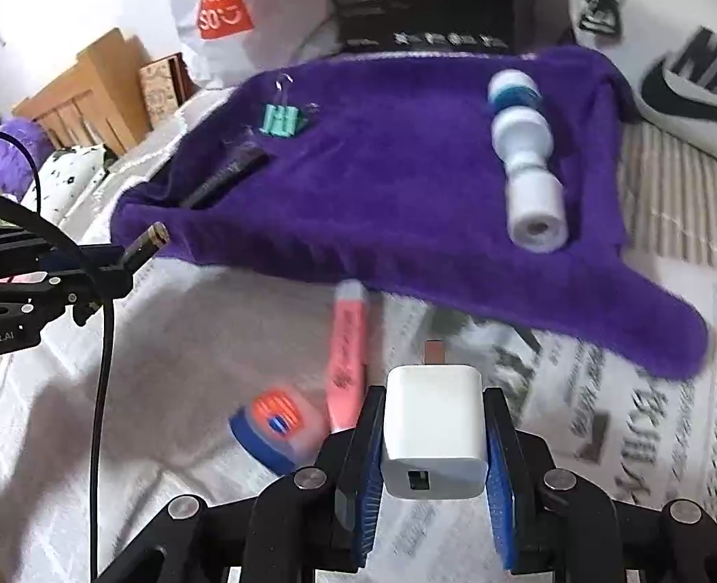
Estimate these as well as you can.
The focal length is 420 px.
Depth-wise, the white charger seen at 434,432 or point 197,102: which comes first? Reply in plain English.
Comparing the white charger seen at 434,432 with point 197,102, the nearer to the camera is the white charger seen at 434,432.
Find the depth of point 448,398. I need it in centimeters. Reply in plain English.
From where the picture was taken, point 448,398 is about 10.0 cm away.
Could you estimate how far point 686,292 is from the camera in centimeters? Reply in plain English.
Relative to the camera, point 686,292 sits at a depth of 15.3 cm.
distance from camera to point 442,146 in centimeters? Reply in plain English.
Relative to the camera, point 442,146 sits at a depth of 27.1 cm.
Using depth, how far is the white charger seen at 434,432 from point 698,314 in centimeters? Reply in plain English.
The white charger seen at 434,432 and point 698,314 sit about 12.4 cm from each other.
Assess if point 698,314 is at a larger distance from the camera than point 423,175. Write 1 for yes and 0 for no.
0
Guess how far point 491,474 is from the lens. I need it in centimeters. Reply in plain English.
Point 491,474 is at a depth of 8.6 cm.
